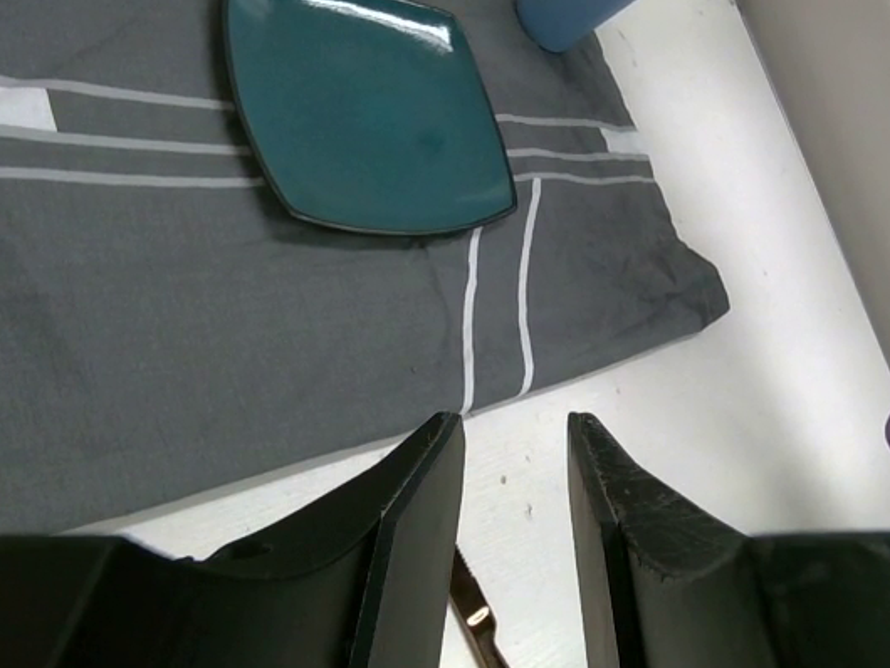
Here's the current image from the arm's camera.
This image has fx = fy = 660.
the thin copper knife offset from the fingertips along pointing direction (centimetres) ... 4.5
sideways offset of the thin copper knife from fingertips (centimetres) ... left: 3.2
L/R of the teal plate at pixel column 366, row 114 w.r.t. gripper ... left
